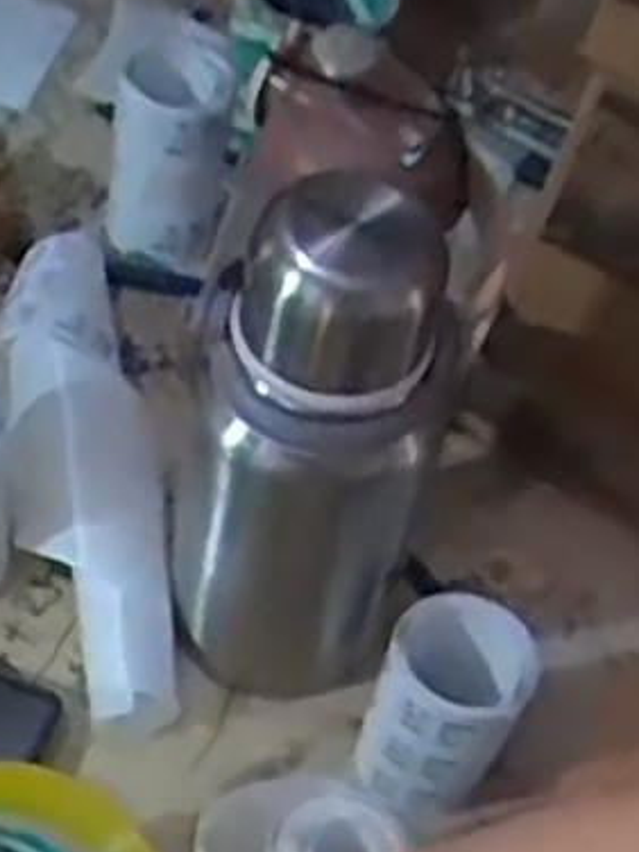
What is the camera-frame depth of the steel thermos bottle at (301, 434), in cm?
60.7
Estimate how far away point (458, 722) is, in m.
0.607
